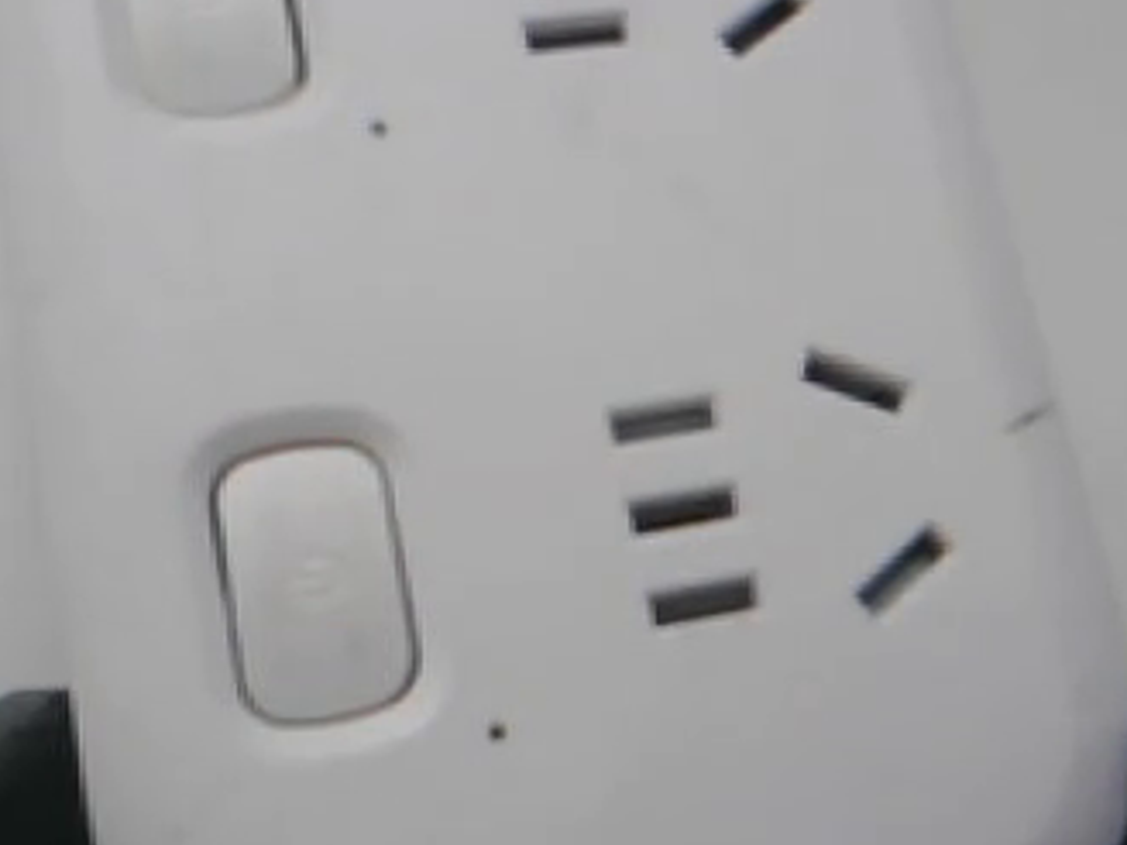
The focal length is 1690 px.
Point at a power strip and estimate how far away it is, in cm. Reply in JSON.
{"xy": [603, 832], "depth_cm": 9.5}
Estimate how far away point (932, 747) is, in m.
0.10
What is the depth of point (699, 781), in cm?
9.6
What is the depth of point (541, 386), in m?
0.10
